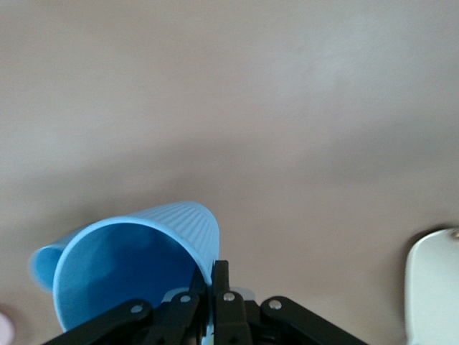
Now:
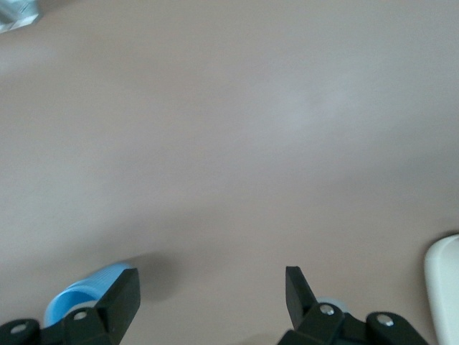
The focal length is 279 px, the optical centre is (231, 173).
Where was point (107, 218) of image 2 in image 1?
[79, 180]
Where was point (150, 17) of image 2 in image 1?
out of view
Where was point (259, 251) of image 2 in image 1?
[227, 227]
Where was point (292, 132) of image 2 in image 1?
[272, 107]
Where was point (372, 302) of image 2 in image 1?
[336, 286]
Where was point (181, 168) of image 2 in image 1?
[150, 137]
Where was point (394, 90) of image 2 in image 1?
[399, 65]
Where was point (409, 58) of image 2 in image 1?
[426, 24]
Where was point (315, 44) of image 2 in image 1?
[310, 0]
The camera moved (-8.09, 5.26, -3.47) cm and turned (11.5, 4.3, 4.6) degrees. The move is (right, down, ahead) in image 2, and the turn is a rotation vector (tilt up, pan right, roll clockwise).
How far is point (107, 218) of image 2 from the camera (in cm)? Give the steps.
In image 1: (79, 180)
Lens distortion: small
With the camera's turn undone = (79, 180) rotated by (-11.5, -4.3, -4.6) degrees = (49, 253)
Disparity in x = 49 - 107 = -58 px
Pixels from centre = 49 - 231 = -182 px
Depth = (focal length * move right - pixels from centre * move ahead) / disparity = (279 * (-8.09) - (-182) * (-3.47)) / (-58) = (-2257.11 - 631.54) / (-58) = -2888.65 / (-58) = 49.8 cm
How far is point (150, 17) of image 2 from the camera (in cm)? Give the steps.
In image 1: out of view, so can't triangulate
Estimated depth: about 46.8 cm
